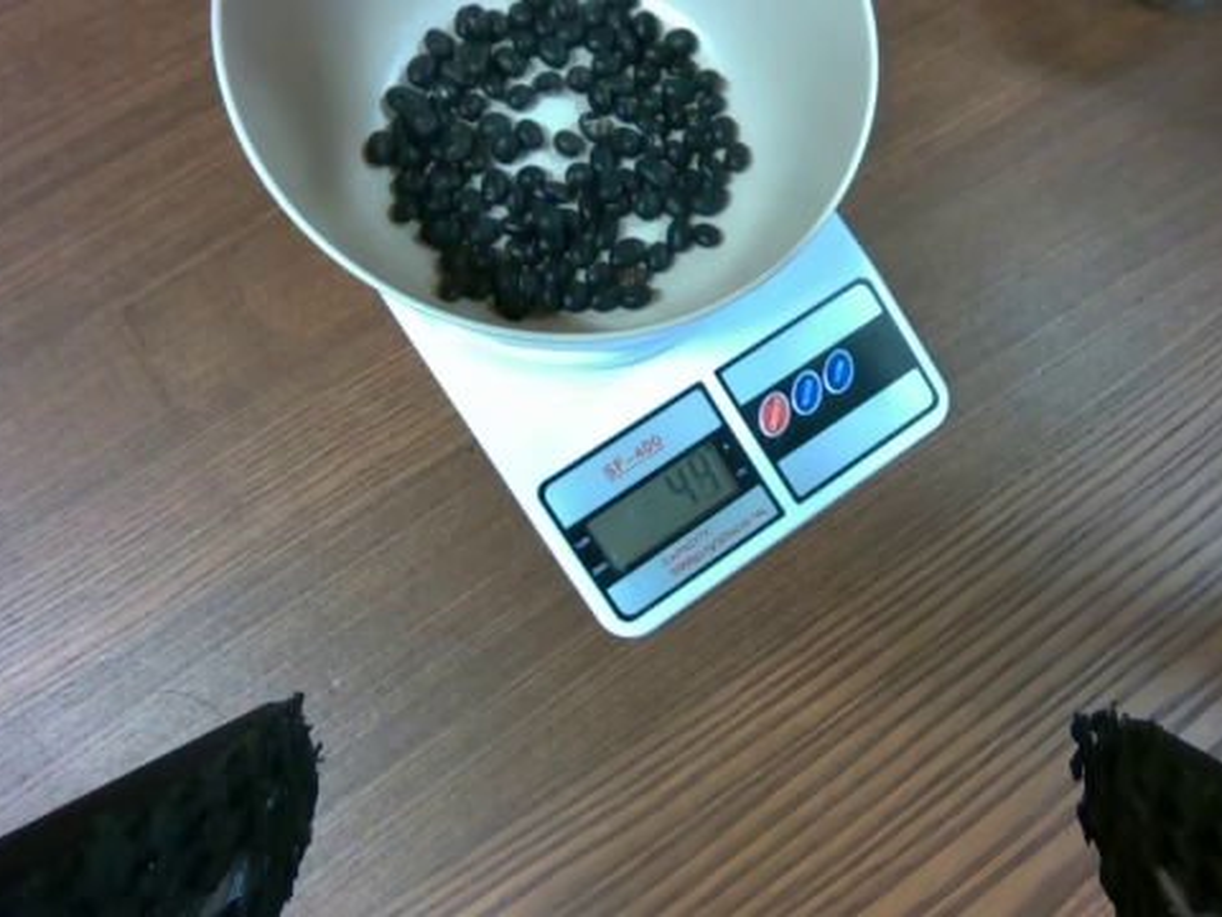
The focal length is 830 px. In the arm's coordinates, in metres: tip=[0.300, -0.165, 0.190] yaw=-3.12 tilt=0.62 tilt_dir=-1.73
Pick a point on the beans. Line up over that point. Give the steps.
Beans: pixel (563, 222)
Going straight down, the gripper lands at: (642, 641)
Error right in the image ≈ -0.029 m
Error up in the image ≈ 0.131 m
Image right, in the arm's axes = (cos(yaw), sin(yaw)) = (cos(-3.12), sin(-3.12)) = (-1.000, -0.022)
Image up, in the arm's axes = (-sin(yaw), cos(yaw)) = (0.022, -1.000)
Move = error right × image right + error up × image up = -0.029 × (-1.000, -0.022) + 0.131 × (0.022, -1.000) = (0.032, -0.130) m
Target = tip + move = (0.300, -0.165) + (0.032, -0.130) = (0.332, -0.295) m
Length of the move = √(0.032² + (-0.130)²) = 0.134 m
Lined up before moving (within 0.02 m)? 0.134 ≥ 0.02, so no
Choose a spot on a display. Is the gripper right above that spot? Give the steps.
Display: pixel (675, 497)
Going straight down, the gripper lands at: (642, 641)
Error right in the image ≈ 0.010 m
Error up in the image ≈ 0.049 m
Image right, in the arm's axes = (cos(yaw), sin(yaw)) = (cos(-3.12), sin(-3.12)) = (-1.000, -0.022)
Image up, in the arm's axes = (-sin(yaw), cos(yaw)) = (0.022, -1.000)
Move = error right × image right + error up × image up = 0.010 × (-1.000, -0.022) + 0.049 × (0.022, -1.000) = (-0.009, -0.049) m
Target = tip + move = (0.300, -0.165) + (-0.009, -0.049) = (0.291, -0.214) m
Length of the move = √((-0.009)² + (-0.049)²) = 0.050 m
Lined up (within 0.02 m)? 0.050 ≥ 0.02, so no
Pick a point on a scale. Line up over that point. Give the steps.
Scale: pixel (882, 406)
Going straight down, the gripper lands at: (642, 641)
Error right in the image ≈ 0.085 m
Error up in the image ≈ 0.084 m
Image right, in the arm's axes = (cos(yaw), sin(yaw)) = (cos(-3.12), sin(-3.12)) = (-1.000, -0.022)
Image up, in the arm's axes = (-sin(yaw), cos(yaw)) = (0.022, -1.000)
Move = error right × image right + error up × image up = 0.085 × (-1.000, -0.022) + 0.084 × (0.022, -1.000) = (-0.083, -0.086) m
Target = tip + move = (0.300, -0.165) + (-0.083, -0.086) = (0.217, -0.251) m
Length of the move = √((-0.083)² + (-0.086)²) = 0.120 m
Lined up before moving (within 0.02 m)? 0.120 ≥ 0.02, so no
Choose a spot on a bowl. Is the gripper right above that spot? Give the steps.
Bowl: pixel (283, 128)
Going straight down, the gripper lands at: (642, 641)
Error right in the image ≈ -0.100 m
Error up in the image ≈ 0.136 m
Image right, in the arm's axes = (cos(yaw), sin(yaw)) = (cos(-3.12), sin(-3.12)) = (-1.000, -0.022)
Image up, in the arm's axes = (-sin(yaw), cos(yaw)) = (0.022, -1.000)
Move = error right × image right + error up × image up = -0.100 × (-1.000, -0.022) + 0.136 × (0.022, -1.000) = (0.103, -0.134) m
Target = tip + move = (0.300, -0.165) + (0.103, -0.134) = (0.403, -0.299) m
Length of the move = √(0.103² + (-0.134)²) = 0.169 m
Lined up (within 0.02 m)? 0.169 ≥ 0.02, so no
